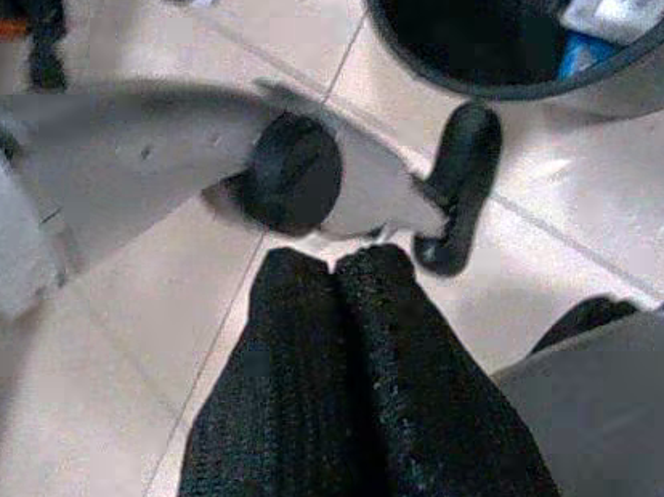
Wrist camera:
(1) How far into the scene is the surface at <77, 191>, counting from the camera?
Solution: 276mm or so.
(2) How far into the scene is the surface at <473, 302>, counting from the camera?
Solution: 683mm or so.
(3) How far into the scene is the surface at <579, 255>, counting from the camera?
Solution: 622mm or so.
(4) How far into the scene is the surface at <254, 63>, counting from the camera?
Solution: 811mm or so.
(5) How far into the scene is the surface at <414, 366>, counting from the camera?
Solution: 68mm or so.
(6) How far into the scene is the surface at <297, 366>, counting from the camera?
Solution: 67mm or so.
